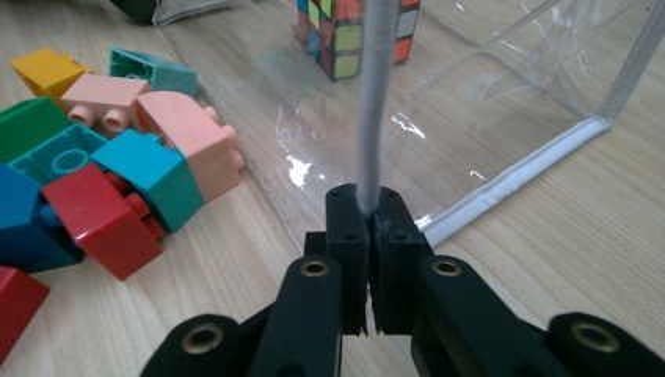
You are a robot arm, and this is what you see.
### Suppose the cube seen at 345,35 is centered in the frame; which way should the camera turn to center the bricks instead, left or right?
Left

### Which would a tape measure from the camera show a smaller reading for, the cube seen at 345,35 or the bricks?
The bricks

### Scanning the image like a line of English text, which would you come to first, the cube seen at 345,35 or the bricks?
The bricks

### When rendering a z-buffer whose values increase with distance from the camera, which has the smaller value, the cube seen at 345,35 or the bricks?
The bricks

